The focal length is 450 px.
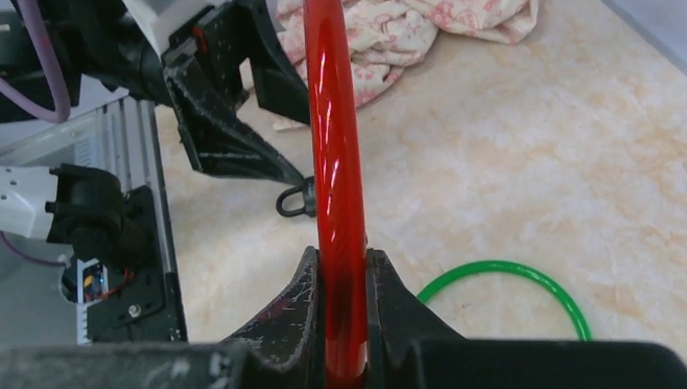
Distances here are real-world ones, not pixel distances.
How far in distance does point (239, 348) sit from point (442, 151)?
0.572 meters

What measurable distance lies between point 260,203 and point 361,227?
1.662 feet

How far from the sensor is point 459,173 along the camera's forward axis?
0.563m

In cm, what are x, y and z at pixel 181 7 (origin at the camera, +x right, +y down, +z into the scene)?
(-10.5, -12.1, 29.8)

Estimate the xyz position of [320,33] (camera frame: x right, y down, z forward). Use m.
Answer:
(-0.006, -0.042, 0.118)

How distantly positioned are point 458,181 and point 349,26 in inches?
10.71

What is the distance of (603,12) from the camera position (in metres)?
0.639

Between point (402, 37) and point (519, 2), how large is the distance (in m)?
0.163

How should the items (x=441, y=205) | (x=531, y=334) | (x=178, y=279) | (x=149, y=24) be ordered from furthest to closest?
(x=178, y=279) > (x=441, y=205) > (x=531, y=334) > (x=149, y=24)

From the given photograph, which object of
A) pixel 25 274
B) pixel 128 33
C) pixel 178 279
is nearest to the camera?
pixel 128 33

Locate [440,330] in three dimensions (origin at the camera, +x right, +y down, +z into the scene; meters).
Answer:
(0.018, 0.025, 0.082)

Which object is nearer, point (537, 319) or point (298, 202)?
point (537, 319)

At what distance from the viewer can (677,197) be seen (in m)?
0.482

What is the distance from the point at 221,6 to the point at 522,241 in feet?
1.266

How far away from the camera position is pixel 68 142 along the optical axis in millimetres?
767

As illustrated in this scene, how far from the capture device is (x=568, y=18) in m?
0.650

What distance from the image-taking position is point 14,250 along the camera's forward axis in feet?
2.152

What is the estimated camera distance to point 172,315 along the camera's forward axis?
1.822 feet

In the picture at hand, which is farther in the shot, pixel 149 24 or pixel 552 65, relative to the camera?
pixel 552 65

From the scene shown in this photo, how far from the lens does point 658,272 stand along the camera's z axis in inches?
17.65

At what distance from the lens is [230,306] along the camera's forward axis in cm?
54.9

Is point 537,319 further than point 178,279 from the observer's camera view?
No

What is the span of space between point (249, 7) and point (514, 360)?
0.344m
